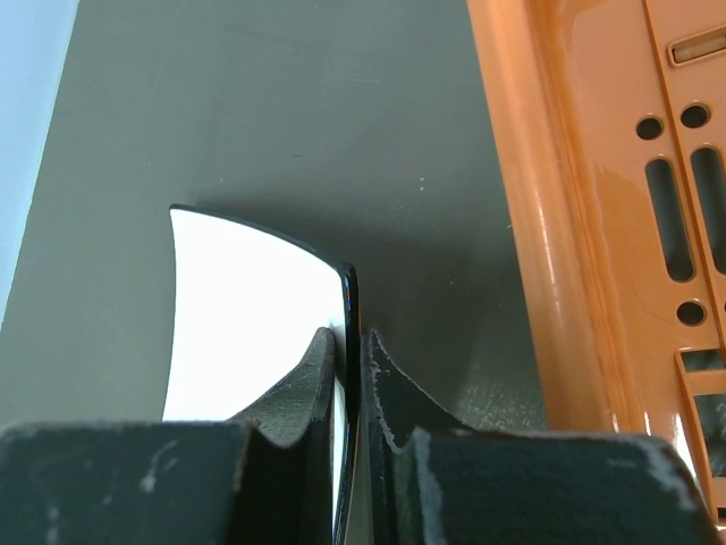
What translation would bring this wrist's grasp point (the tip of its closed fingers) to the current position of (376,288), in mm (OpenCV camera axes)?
(11, -13, 102)

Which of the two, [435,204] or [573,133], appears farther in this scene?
[435,204]

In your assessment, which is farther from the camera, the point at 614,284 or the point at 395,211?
the point at 395,211

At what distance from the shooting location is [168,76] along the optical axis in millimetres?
322

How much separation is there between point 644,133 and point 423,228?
0.11 m

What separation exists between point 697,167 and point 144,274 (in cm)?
33.8

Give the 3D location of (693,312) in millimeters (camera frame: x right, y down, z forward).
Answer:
(136, 15, 180)

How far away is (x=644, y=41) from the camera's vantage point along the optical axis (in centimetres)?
18.5

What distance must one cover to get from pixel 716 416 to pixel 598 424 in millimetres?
83

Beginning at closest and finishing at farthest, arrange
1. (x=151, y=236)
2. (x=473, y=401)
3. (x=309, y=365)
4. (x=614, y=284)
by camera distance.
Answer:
(x=309, y=365) → (x=614, y=284) → (x=473, y=401) → (x=151, y=236)

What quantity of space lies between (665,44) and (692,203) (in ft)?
0.22

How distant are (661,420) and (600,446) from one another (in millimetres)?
187

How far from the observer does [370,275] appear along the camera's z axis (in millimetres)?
253

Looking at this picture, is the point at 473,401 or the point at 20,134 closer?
the point at 473,401

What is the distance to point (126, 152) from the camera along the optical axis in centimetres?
34.0

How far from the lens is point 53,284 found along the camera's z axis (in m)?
0.38

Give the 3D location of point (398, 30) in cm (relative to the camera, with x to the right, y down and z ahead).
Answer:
(2.0, -13.8, 24.7)

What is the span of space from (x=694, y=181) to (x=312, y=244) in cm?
19.0

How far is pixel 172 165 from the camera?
0.32 m

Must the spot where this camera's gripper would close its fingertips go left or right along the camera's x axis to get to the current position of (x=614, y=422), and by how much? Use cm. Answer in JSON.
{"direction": "right", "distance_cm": 8.1}

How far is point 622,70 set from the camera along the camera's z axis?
188 mm

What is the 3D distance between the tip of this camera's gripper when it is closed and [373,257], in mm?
108

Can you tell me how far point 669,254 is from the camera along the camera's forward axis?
18.4 centimetres

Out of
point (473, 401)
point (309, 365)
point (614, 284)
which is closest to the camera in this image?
point (309, 365)

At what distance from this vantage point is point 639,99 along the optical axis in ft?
0.61

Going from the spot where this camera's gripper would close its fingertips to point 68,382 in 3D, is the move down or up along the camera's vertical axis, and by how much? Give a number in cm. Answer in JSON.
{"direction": "down", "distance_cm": 6.8}

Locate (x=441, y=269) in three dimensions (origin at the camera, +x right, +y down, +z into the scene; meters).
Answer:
(0.042, -0.004, 0.235)
